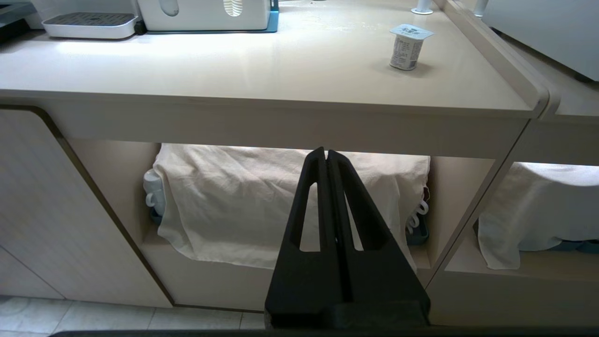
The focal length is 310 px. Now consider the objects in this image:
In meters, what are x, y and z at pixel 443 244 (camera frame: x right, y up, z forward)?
(0.355, -0.179, 0.757)

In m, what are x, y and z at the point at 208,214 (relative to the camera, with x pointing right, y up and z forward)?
(-0.255, -0.118, 0.855)

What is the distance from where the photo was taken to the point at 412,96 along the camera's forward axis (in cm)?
48.9

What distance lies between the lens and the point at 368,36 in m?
0.685

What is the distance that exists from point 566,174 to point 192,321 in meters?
1.227

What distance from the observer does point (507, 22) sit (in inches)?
25.88

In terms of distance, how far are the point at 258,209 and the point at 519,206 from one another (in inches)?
26.59

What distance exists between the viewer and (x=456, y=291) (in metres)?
0.891

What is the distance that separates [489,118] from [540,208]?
0.447 meters

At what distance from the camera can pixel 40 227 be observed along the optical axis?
79.3cm

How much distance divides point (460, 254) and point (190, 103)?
799mm

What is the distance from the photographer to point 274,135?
530 mm

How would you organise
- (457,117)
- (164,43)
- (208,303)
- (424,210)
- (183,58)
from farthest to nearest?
(208,303), (424,210), (164,43), (183,58), (457,117)

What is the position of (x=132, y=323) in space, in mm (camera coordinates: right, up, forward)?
(-611, -551, 1105)

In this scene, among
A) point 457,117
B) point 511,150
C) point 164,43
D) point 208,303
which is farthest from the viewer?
point 208,303

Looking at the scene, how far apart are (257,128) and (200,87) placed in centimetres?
11.6

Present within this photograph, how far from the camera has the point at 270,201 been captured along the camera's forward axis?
819mm

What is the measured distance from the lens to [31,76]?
1.785ft

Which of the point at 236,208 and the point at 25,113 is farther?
the point at 236,208

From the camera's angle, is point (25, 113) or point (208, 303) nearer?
point (25, 113)

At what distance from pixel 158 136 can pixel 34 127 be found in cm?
22.6

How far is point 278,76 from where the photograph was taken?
21.18 inches
